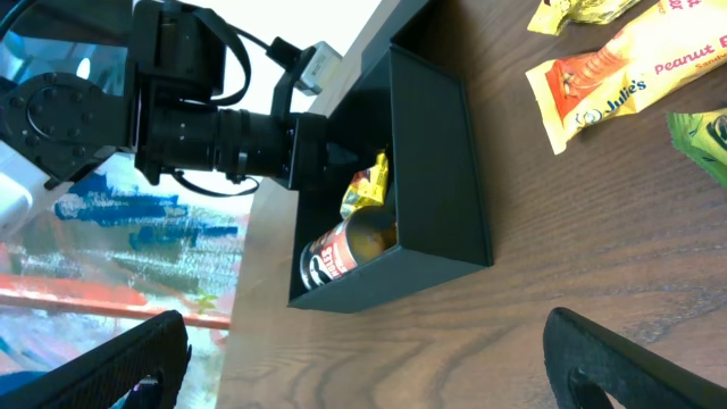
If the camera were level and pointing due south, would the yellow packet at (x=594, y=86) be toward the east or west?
West.
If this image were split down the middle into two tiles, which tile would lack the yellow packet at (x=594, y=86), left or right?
Left.
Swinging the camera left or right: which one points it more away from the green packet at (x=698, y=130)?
Left.
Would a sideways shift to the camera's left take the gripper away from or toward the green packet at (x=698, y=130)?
Away from.
